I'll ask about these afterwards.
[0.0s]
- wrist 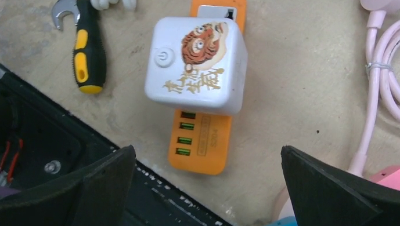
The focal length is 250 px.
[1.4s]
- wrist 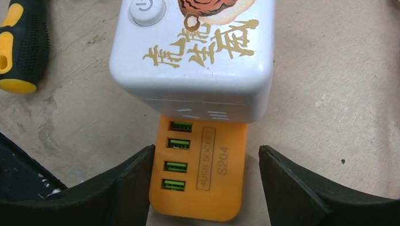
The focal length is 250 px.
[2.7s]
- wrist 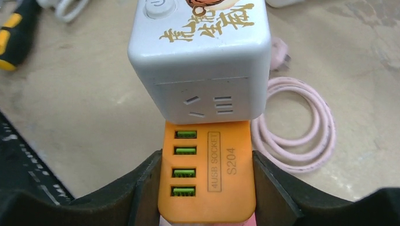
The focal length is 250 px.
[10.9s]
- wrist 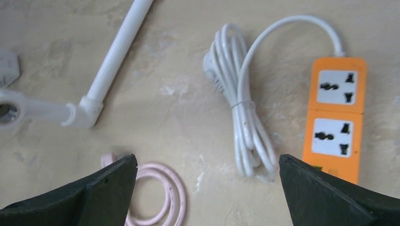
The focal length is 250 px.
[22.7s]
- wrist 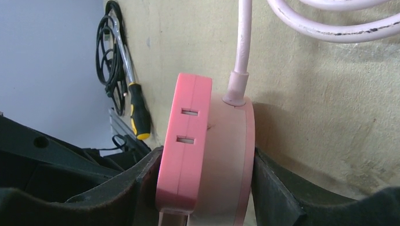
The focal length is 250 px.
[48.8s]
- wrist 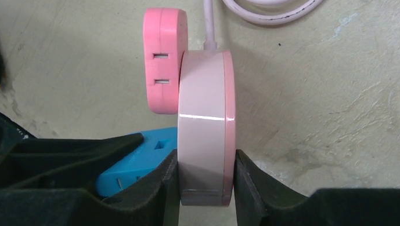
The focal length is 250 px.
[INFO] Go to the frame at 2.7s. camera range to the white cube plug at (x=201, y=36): 94 mm
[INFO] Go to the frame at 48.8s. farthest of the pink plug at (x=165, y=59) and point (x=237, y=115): point (x=237, y=115)
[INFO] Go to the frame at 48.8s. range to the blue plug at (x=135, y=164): 156 mm
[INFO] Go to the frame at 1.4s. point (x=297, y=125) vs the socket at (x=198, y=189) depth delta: 34 mm
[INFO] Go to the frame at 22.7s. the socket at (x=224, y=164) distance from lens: 113 mm
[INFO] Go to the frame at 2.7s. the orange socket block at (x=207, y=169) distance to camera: 128 mm
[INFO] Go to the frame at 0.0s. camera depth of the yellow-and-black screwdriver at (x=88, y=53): 241 mm
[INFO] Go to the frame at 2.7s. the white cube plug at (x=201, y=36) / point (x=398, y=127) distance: 287 mm
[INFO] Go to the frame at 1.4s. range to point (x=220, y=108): 94 mm
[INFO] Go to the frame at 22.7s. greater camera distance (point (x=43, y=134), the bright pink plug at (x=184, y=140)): point (x=43, y=134)
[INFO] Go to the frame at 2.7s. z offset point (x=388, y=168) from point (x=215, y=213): 139 mm
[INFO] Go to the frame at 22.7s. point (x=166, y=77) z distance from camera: 333 mm
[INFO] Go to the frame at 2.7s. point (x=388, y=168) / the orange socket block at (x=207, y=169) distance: 236 mm
